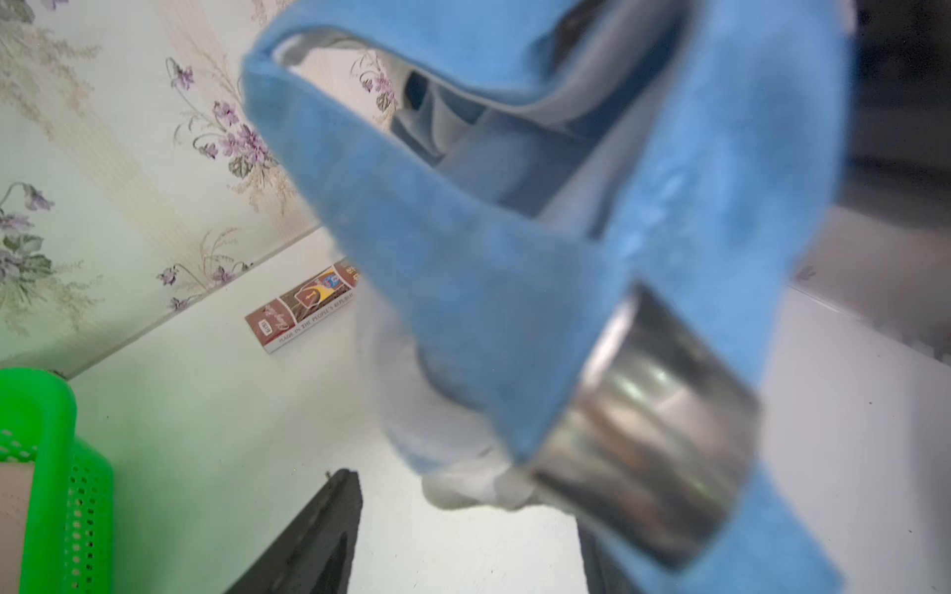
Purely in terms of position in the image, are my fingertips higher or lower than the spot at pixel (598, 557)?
Higher.

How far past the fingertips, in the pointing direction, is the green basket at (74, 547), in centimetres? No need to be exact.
About 7cm.

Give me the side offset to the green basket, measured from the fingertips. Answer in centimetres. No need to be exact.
27cm left.

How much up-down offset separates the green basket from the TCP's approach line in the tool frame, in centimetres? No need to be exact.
16cm down.

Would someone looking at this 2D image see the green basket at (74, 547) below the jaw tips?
Yes.

